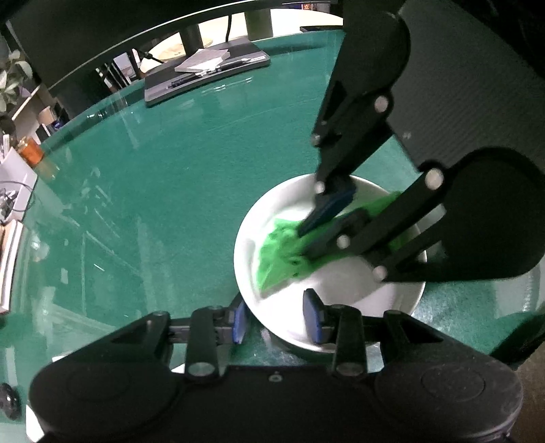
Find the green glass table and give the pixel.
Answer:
(153,204)

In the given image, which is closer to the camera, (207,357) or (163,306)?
(207,357)

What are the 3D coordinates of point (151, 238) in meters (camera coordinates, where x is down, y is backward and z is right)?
(0.003, -0.215, -0.117)

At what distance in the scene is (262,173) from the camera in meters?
0.238

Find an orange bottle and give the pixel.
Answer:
(30, 153)

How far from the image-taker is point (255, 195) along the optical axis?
22.6cm

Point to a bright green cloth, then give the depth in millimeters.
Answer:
(279,252), 156 millimeters

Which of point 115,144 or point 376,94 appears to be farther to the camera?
point 115,144

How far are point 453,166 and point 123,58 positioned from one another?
10.569ft

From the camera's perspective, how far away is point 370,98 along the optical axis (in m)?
0.093

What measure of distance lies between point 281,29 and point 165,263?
0.776 m

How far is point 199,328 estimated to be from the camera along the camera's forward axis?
0.282 feet

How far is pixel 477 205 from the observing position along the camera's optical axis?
61 mm

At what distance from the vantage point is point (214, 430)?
0.126 ft

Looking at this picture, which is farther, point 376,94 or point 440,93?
point 376,94

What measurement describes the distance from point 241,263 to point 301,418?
9.8 cm

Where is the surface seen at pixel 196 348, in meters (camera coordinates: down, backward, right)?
(0.036, -0.071, -0.025)

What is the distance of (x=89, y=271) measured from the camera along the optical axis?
204mm

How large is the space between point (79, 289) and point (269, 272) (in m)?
0.204

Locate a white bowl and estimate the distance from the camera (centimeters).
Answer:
(340,283), 16.1 centimeters

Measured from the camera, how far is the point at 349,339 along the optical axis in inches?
3.03
